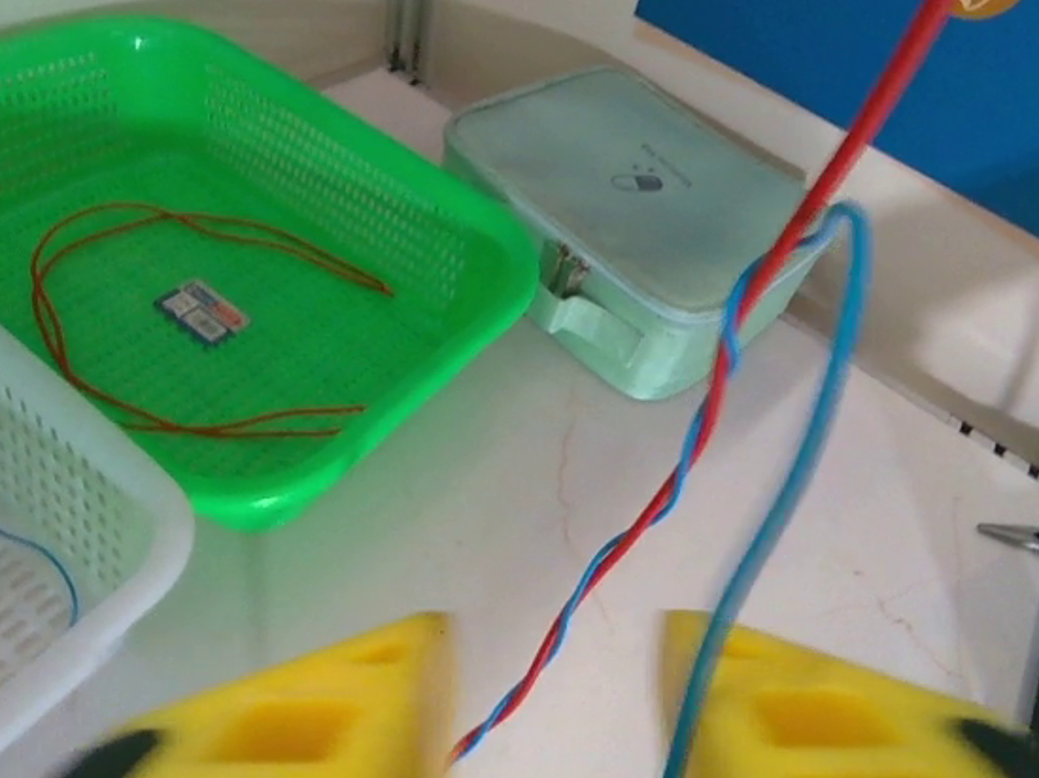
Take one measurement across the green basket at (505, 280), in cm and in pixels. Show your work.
Actual size ≈ 23.1 cm
Edges: (68, 359), (316, 92)
Size in pixels = √((316 - 68)² + (359 - 92)²) = 364 px
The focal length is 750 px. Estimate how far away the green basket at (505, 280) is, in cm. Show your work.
Depth = focal length · actual size / size in pixels = 750 · 23.1 / 364 = 47.6 cm
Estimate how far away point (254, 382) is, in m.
0.46
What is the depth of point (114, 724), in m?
0.33
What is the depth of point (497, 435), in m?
0.48
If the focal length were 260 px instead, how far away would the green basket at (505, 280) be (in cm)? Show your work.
Depth = focal length · actual size / size in pixels = 260 · 23.1 / 364 = 16.5 cm
